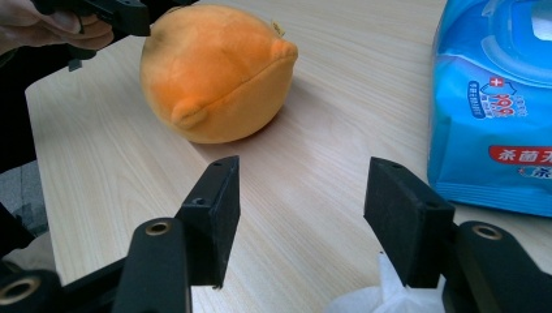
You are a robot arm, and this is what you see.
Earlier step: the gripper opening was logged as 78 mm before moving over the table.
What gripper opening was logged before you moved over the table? 78 mm
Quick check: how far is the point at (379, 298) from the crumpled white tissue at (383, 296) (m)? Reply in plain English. Approximately 0.002 metres.
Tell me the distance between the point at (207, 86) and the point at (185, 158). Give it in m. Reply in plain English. My estimate is 0.091 metres.
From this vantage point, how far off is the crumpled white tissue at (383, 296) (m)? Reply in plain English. It's 0.143 metres away.
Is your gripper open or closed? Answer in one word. Open
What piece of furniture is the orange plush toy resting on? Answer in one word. Table
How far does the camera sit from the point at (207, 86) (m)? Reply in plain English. That's 0.205 metres.
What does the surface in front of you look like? It is a light-coloured tabletop with a wood-grain look.
